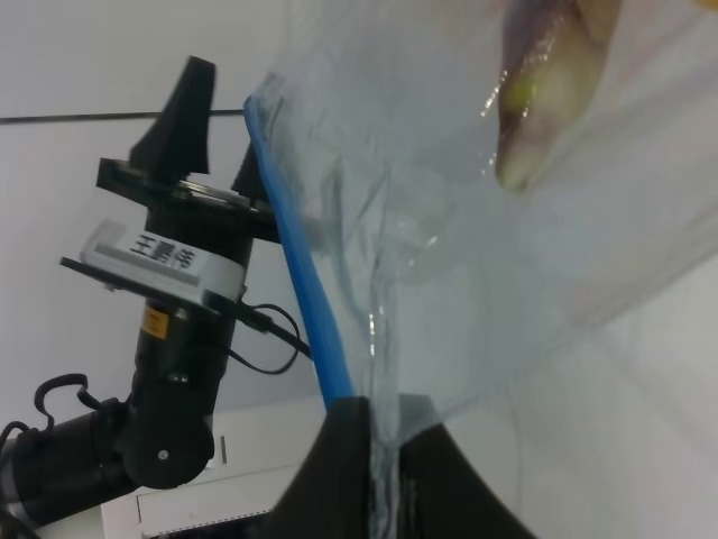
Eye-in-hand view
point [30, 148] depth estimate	622 millimeters
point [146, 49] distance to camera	573 millimeters
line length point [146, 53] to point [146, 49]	3 millimeters
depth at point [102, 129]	627 millimeters
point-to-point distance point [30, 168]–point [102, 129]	75 millimeters
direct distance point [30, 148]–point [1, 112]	43 millimeters
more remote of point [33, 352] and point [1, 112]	point [33, 352]
